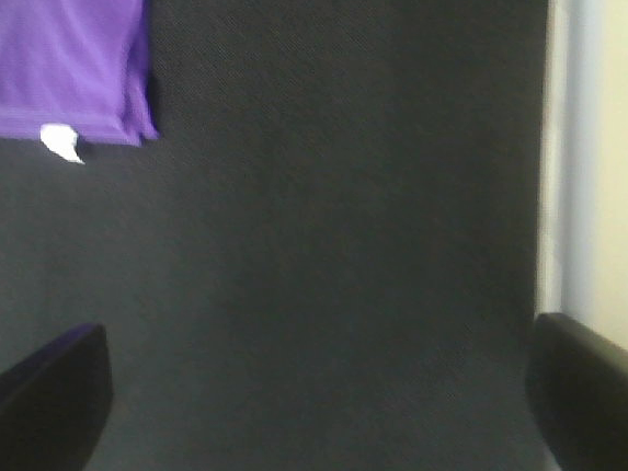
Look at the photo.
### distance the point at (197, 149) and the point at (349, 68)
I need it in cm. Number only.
11.2

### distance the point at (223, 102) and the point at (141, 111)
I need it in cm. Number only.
5.6

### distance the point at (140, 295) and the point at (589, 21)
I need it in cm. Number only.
32.0

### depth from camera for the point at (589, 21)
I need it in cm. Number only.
29.9

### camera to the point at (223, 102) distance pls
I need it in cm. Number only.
35.6

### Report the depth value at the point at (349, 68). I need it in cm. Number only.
33.5

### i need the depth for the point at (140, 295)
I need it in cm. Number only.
37.4

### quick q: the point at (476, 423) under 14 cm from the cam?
no

